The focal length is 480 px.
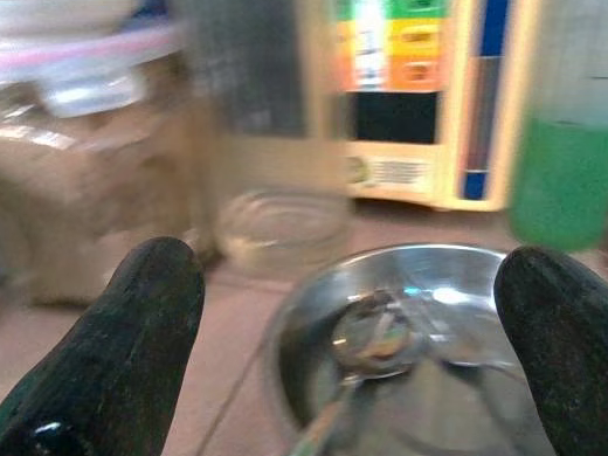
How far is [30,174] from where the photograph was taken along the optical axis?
225 mm

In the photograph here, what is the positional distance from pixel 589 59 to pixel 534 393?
0.735 feet

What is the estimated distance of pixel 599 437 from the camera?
0.215ft

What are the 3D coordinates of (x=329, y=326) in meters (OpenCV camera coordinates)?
(0.013, 0.049, 0.230)

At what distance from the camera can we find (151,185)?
23.7 centimetres

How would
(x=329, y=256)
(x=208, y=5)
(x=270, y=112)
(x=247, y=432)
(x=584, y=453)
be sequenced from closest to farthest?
1. (x=584, y=453)
2. (x=247, y=432)
3. (x=208, y=5)
4. (x=270, y=112)
5. (x=329, y=256)

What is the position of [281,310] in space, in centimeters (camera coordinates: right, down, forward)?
(-1.1, 3.9, 22.2)

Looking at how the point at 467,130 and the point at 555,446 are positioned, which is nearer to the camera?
the point at 555,446

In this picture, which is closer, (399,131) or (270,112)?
(270,112)

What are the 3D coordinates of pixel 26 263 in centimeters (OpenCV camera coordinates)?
(-15.1, 2.0, 26.0)

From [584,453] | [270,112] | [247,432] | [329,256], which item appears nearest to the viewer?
[584,453]

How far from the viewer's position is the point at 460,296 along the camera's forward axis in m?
0.25

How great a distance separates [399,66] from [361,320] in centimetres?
15.0

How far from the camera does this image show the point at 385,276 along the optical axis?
0.25 meters

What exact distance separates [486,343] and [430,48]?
0.17 metres

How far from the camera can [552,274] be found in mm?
83

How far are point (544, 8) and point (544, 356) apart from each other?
0.757 ft

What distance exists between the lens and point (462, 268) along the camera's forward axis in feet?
0.81

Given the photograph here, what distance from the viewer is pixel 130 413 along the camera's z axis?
0.06 metres

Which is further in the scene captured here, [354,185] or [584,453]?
[354,185]

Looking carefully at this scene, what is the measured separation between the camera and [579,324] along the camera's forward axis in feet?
0.24

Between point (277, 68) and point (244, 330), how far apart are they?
0.459 feet

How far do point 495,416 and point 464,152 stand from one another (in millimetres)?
160
